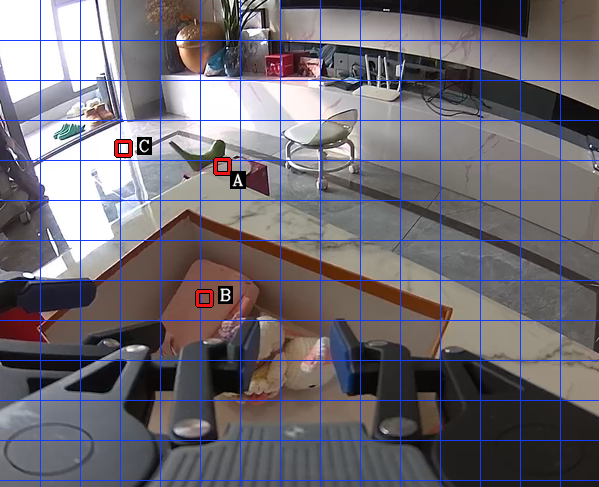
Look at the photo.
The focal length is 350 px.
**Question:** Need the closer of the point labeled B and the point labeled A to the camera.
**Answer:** point labeled B

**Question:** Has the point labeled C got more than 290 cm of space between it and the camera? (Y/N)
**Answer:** N

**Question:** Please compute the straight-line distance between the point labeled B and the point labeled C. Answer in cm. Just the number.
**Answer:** 197.8

